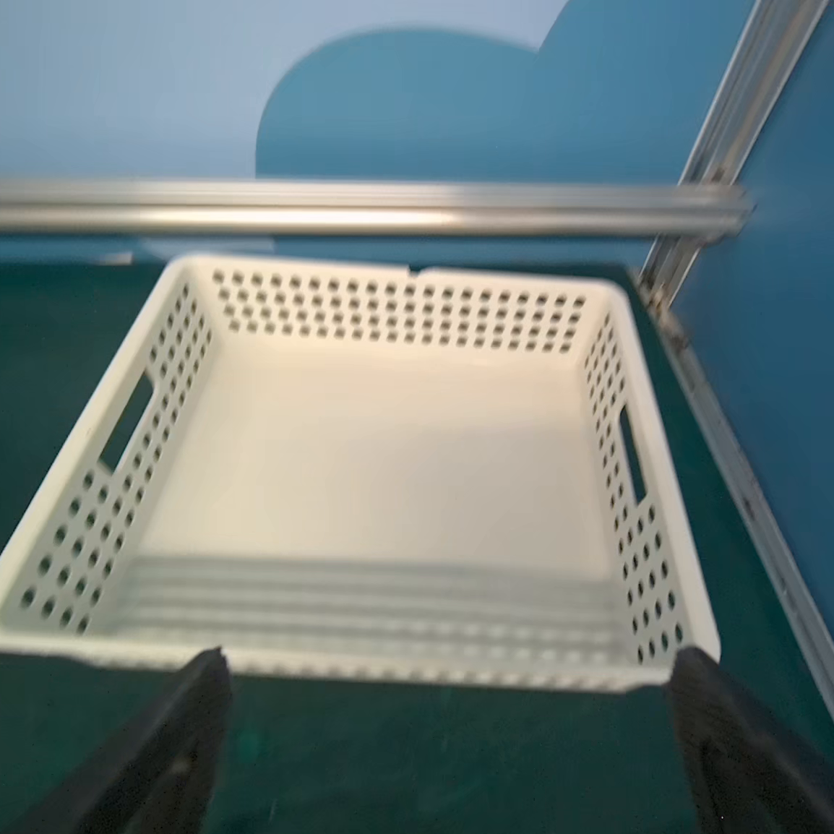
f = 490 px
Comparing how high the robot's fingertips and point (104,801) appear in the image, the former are higher.
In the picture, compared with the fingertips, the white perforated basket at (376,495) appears higher.
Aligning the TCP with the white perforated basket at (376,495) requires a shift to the left.
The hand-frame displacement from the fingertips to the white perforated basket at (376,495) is 1.9 inches to the left, 4.7 inches down and 8.7 inches forward.
